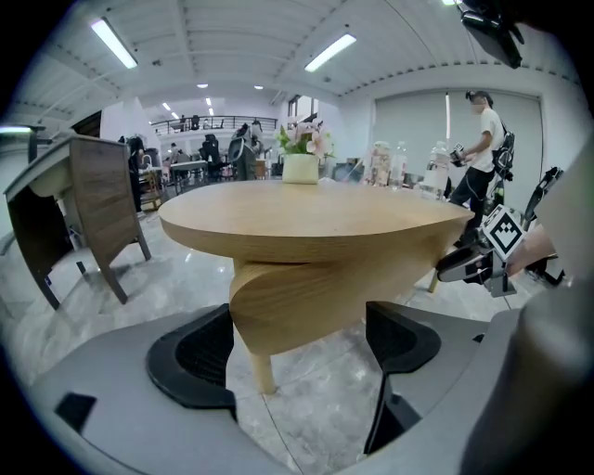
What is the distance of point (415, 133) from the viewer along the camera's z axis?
75.50 inches

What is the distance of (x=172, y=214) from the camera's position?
0.093m

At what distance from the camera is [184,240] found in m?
0.076

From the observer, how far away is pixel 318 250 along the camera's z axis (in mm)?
71

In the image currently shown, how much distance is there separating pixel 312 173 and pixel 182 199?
11.54 inches

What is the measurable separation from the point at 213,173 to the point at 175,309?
3718mm

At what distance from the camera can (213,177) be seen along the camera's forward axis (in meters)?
3.164

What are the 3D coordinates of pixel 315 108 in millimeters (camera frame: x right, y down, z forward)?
(588, -4956, 4283)

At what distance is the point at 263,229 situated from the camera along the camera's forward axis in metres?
0.073

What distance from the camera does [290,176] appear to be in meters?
0.343

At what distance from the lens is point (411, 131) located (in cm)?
196.7

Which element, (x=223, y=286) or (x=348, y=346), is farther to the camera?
(x=223, y=286)

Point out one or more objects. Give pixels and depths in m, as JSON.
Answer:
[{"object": "table", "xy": [316, 222], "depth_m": 0.086}]

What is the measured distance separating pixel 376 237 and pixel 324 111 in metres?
5.329

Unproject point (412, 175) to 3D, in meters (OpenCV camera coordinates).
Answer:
(2.275, -1.227, 2.261)

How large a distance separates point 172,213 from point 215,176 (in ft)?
13.398

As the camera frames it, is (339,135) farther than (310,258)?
Yes
